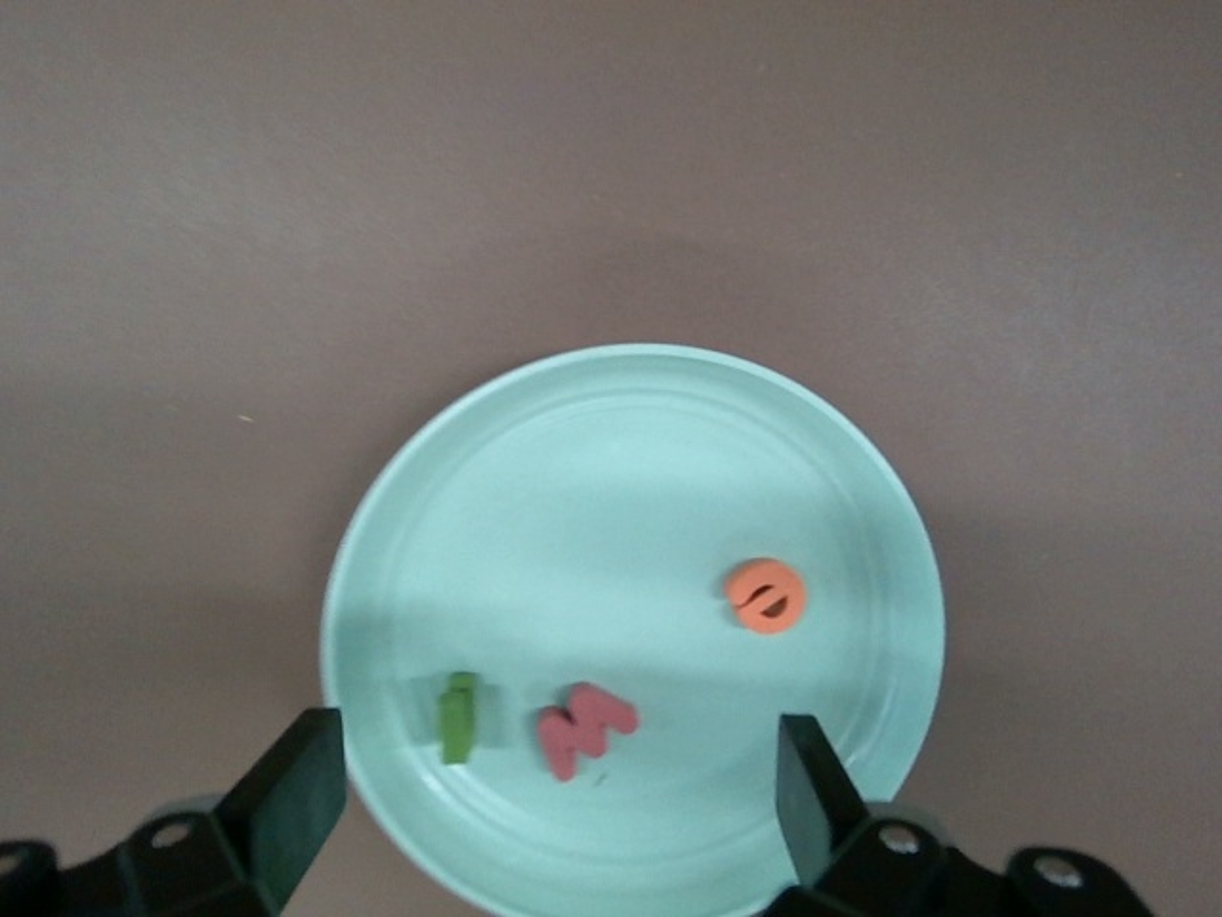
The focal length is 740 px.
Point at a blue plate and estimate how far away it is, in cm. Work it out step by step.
Location: (545, 545)
Edges: (323, 631), (942, 631)
Size in the image = 942 - 323 = 619 px
True size ≈ 19.7 cm
Distance = focal length · true size / size in the image = 740 · 19.7 / 619 = 23.6 cm
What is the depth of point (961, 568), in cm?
26.5
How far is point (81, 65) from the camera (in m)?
0.23
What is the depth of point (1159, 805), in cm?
28.0
